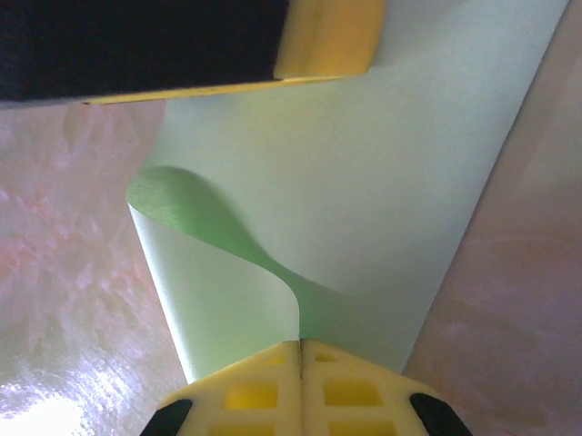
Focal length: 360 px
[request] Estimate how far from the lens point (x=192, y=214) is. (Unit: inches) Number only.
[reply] 5
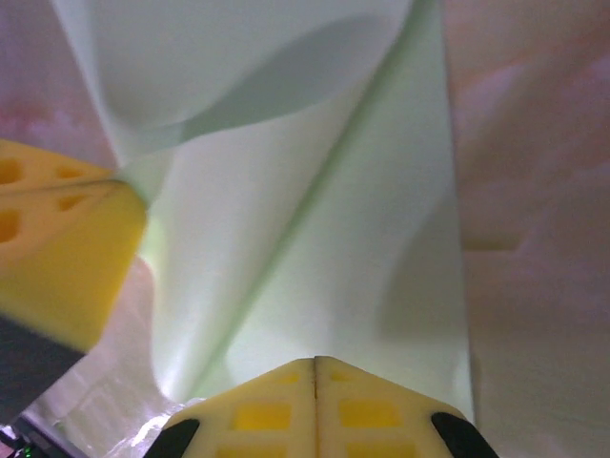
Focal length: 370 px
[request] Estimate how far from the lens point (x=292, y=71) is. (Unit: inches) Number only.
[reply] 3
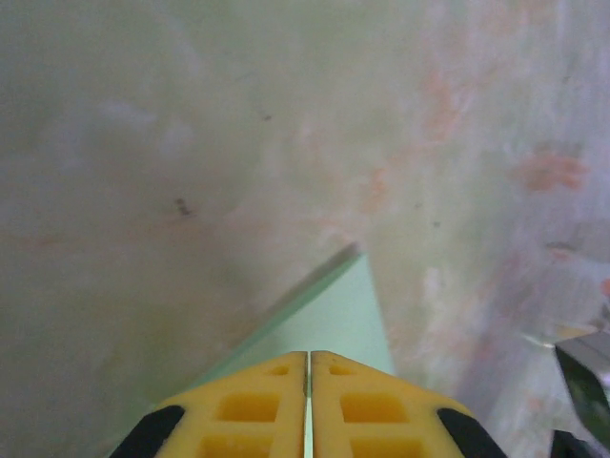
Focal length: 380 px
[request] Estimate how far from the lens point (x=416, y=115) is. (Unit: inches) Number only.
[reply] 5
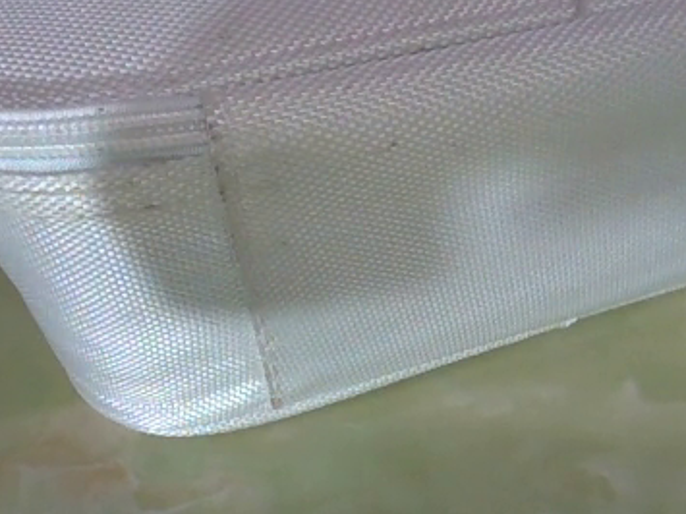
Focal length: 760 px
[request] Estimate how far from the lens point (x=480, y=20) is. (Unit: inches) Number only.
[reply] 5
